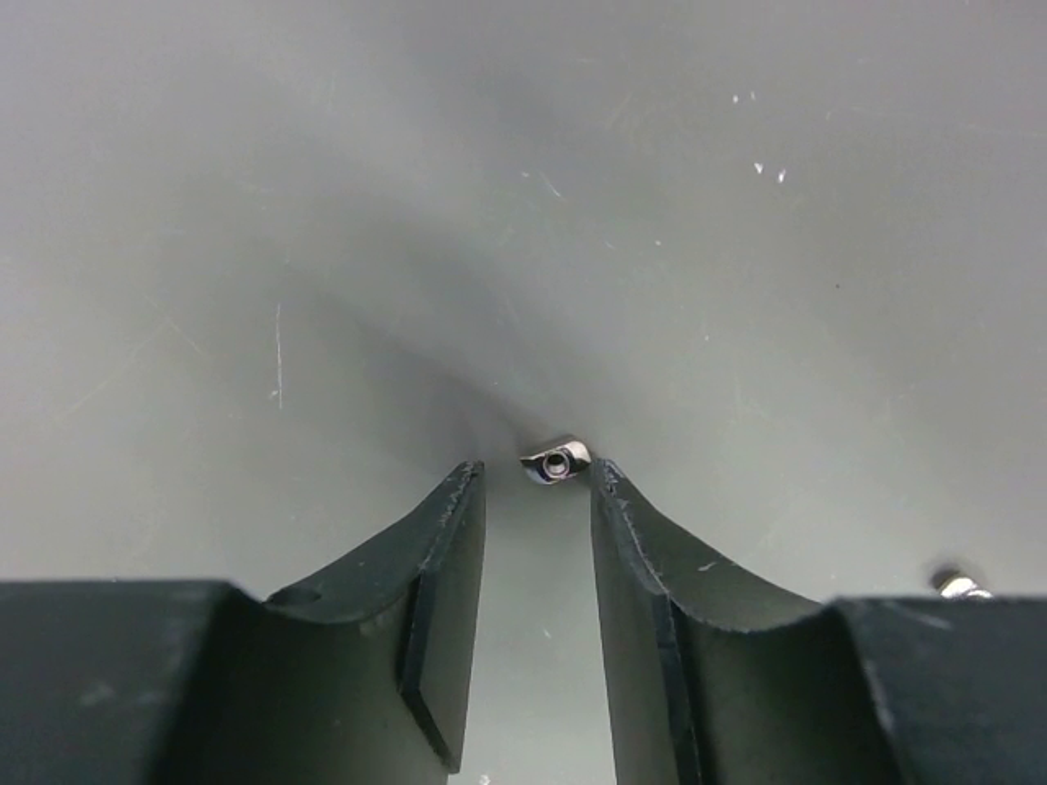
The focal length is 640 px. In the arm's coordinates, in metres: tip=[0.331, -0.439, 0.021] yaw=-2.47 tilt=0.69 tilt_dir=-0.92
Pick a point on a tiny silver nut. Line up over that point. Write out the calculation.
Tiny silver nut: pixel (553, 462)
Going straight down, the gripper lands at: (535, 475)
Error right in the image ≈ 0.004 m
Error up in the image ≈ 0.003 m
Image right, in the arm's axes = (cos(yaw), sin(yaw)) = (cos(-2.47), sin(-2.47)) = (-0.783, -0.622)
Image up, in the arm's axes = (-sin(yaw), cos(yaw)) = (0.622, -0.783)
Move = error right × image right + error up × image up = 0.004 × (-0.783, -0.622) + 0.003 × (0.622, -0.783) = (-0.001, -0.005) m
Target = tip + move = (0.331, -0.439) + (-0.001, -0.005) = (0.330, -0.444) m
Distance to move = √((-0.001)² + (-0.005)²) = 0.005 m
Lined up before moving (within 0.02 m)? 0.005 < 0.02, so yes
